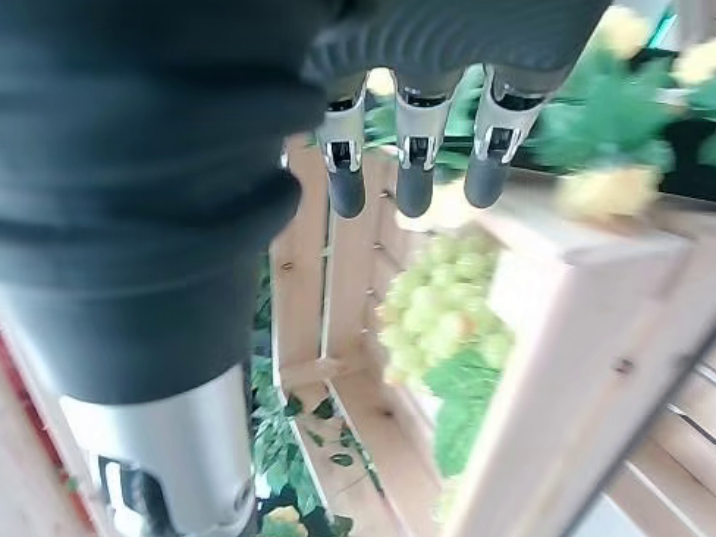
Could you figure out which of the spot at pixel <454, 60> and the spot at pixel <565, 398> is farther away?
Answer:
spot at pixel <565, 398>
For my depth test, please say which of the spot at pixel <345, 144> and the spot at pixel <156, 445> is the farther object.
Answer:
spot at pixel <345, 144>
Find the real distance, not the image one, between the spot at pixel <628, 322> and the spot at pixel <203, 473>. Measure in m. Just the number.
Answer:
0.128
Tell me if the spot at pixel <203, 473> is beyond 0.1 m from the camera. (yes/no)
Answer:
No
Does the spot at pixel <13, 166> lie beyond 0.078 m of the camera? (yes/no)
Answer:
No
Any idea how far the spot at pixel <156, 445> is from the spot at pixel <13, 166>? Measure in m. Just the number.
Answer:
0.044
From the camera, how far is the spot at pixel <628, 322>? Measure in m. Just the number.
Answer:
0.141
